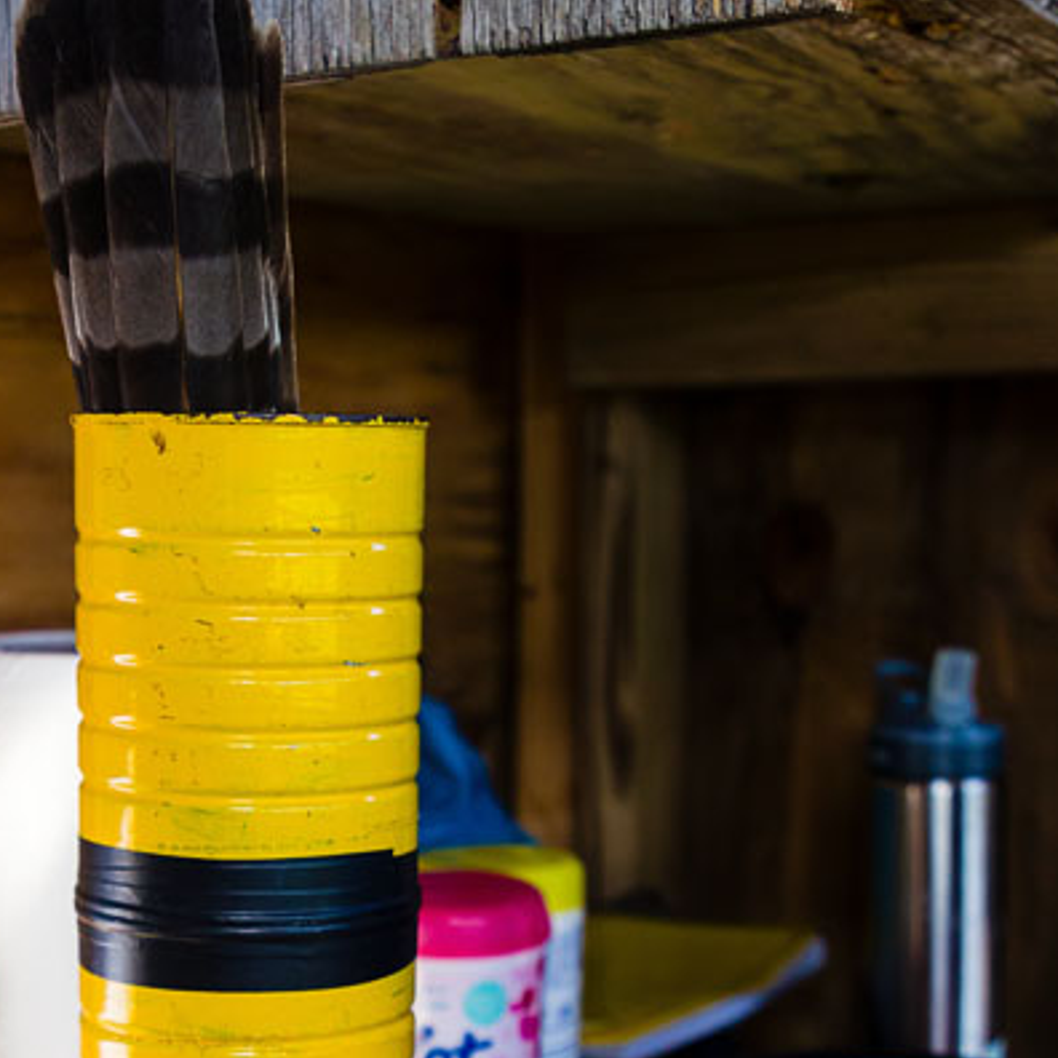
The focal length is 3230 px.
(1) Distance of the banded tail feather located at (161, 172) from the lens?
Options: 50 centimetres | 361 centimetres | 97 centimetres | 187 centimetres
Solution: 97 centimetres
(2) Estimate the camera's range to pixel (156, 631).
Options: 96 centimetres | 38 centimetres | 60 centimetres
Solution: 96 centimetres
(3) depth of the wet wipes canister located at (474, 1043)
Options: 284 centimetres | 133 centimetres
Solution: 133 centimetres
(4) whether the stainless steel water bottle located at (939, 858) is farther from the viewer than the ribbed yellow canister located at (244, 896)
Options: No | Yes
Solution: Yes
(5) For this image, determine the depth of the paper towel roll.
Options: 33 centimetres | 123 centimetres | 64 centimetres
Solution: 123 centimetres
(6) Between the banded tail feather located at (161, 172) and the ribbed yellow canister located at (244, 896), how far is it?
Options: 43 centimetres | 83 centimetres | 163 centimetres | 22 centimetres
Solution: 22 centimetres
